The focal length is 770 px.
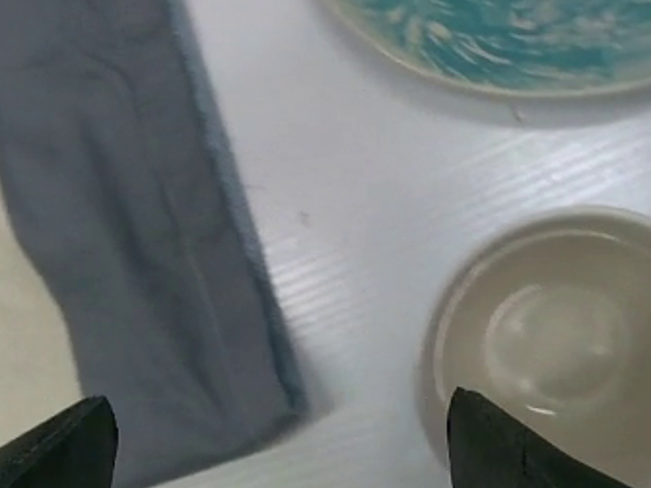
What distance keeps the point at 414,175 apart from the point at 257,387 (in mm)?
103

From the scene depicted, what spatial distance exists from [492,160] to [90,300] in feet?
0.572

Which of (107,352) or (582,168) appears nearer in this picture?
(582,168)

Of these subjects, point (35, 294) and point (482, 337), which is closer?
point (482, 337)

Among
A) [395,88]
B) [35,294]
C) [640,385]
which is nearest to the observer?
[640,385]

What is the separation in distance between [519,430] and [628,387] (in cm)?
18.1

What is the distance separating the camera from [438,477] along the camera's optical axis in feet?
0.961

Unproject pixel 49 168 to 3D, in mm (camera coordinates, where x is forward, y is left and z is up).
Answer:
(332, 119, 32)

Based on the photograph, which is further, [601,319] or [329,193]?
[329,193]

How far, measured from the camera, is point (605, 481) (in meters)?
0.097

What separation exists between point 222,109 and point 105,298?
9.3 cm

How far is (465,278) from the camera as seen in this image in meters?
0.295

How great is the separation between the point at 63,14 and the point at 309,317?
170mm

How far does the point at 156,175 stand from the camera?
0.323 meters

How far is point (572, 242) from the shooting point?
279 millimetres

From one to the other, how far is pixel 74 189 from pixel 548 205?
0.195 m

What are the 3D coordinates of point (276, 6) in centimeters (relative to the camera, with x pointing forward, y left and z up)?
(32.0, 2.0, 9.5)

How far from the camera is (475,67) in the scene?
280 mm

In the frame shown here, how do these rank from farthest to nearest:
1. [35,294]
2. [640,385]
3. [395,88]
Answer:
[35,294] → [395,88] → [640,385]

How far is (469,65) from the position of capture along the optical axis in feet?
0.917

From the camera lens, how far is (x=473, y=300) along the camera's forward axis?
0.292 m

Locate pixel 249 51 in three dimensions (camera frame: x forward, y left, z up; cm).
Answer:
(32.1, 3.1, 7.8)

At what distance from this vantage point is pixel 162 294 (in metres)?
0.317
